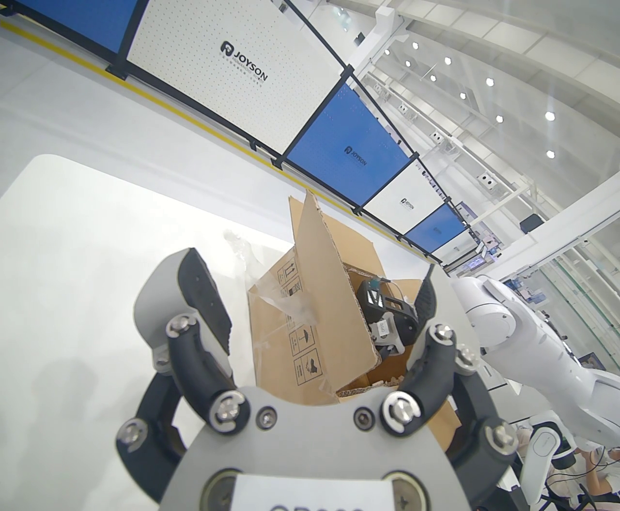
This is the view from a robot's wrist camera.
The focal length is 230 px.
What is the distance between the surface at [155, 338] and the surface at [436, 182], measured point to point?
It comes to 397.2 cm.

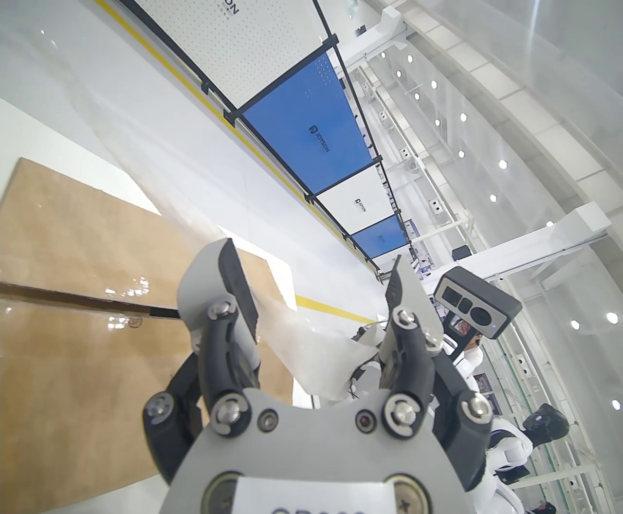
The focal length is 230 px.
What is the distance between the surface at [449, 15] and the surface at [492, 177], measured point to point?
It comes to 360.7 cm.

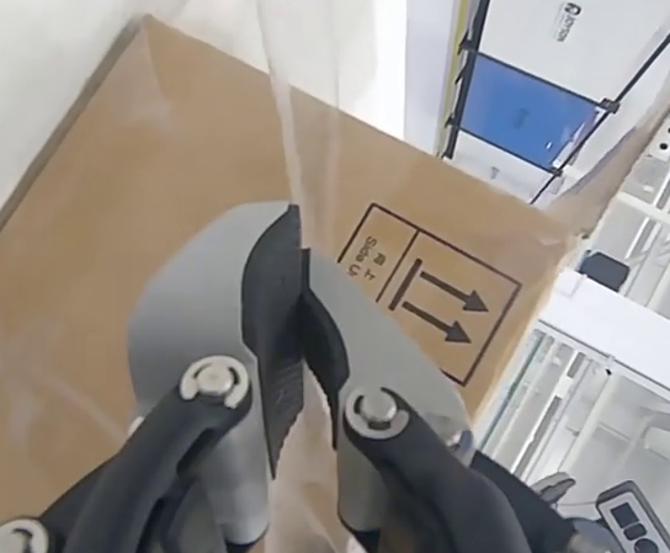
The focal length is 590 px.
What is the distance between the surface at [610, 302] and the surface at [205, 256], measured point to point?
It comes to 587.9 cm.

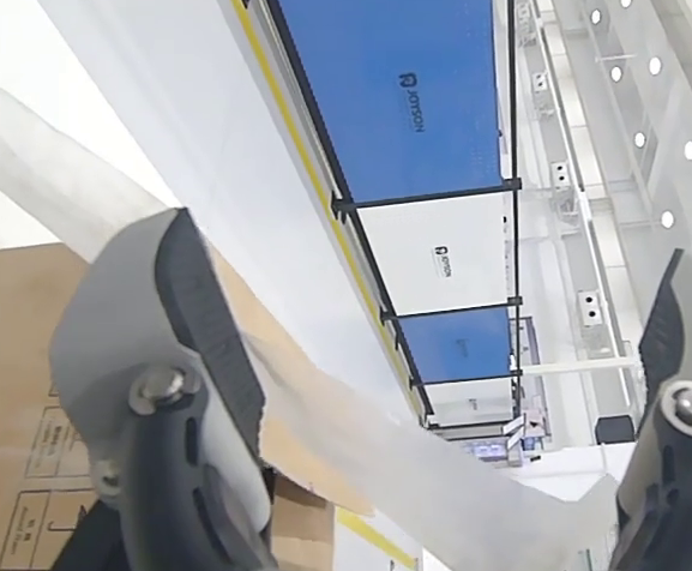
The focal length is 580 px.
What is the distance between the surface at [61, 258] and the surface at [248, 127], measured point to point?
It comes to 219.6 cm.

